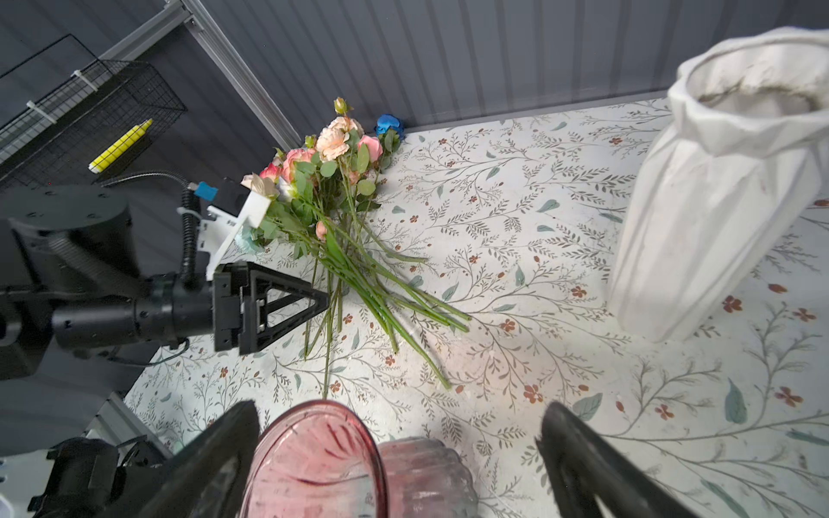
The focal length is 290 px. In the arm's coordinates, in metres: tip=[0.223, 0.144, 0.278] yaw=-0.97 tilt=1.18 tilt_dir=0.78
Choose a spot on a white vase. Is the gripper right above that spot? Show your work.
White vase: at (729, 173)
Going straight down, the gripper lands at: (503, 474)
Gap right in the image ≈ 0.164 m
Gap up in the image ≈ 0.102 m
Image right, in the arm's axes = (cos(yaw), sin(yaw)) = (cos(-0.97), sin(-0.97)) = (0.565, -0.825)
Image up, in the arm's axes = (-sin(yaw), cos(yaw)) = (0.825, 0.565)
Move = gap right · image right + gap up · image up = 0.164 · (0.565, -0.825) + 0.102 · (0.825, 0.565) = (0.177, -0.078) m
Target = tip + move = (0.223, 0.144) + (0.177, -0.078) = (0.400, 0.066) m
Distance to move = √(0.177² + (-0.078)²) = 0.193 m
Lined up (within 0.02 m)? 0.193 ≥ 0.02, so no
